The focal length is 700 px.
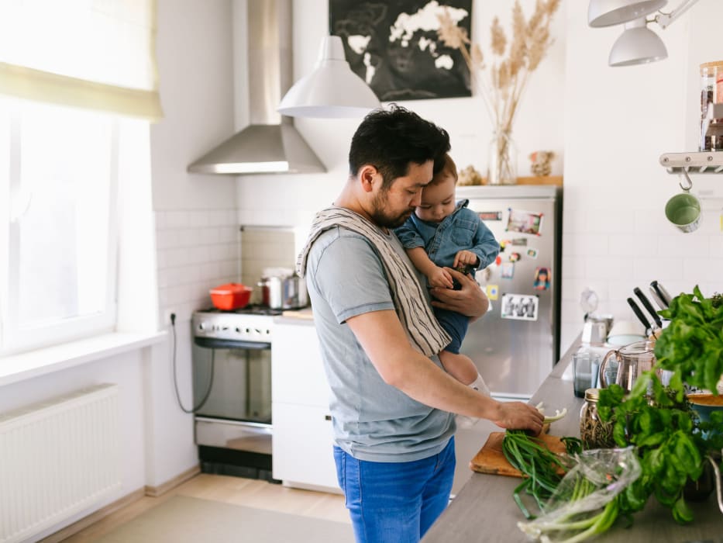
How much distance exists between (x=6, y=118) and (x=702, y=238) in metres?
3.41

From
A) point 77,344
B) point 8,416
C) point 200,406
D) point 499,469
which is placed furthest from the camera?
point 200,406

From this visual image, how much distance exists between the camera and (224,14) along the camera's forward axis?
4564 mm

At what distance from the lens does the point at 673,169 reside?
188cm

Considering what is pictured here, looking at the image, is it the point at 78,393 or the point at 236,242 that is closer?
the point at 78,393

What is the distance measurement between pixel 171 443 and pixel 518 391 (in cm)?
205

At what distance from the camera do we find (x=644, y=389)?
1198mm

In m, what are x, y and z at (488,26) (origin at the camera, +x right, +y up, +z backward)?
(0.75, 1.44, -4.08)

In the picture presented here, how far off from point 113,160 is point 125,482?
179 cm

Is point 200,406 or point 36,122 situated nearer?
point 36,122

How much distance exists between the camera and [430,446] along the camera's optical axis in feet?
5.96

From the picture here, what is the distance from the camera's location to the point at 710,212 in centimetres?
348

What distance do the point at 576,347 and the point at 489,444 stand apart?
1554 mm

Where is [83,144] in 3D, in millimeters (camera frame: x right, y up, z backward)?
(-1486, 677, -3737)

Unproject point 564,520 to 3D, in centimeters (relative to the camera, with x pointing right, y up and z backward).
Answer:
(36, -44, -123)

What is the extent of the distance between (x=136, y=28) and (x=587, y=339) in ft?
9.03

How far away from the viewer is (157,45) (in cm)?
395

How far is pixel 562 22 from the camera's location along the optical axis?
3.90 metres

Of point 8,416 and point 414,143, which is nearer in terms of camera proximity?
point 414,143

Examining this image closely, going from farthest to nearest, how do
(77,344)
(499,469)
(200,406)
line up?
(200,406) > (77,344) > (499,469)

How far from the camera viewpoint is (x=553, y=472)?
1.50 meters

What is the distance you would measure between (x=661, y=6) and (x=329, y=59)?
3.43ft

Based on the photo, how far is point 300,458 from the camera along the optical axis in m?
4.04
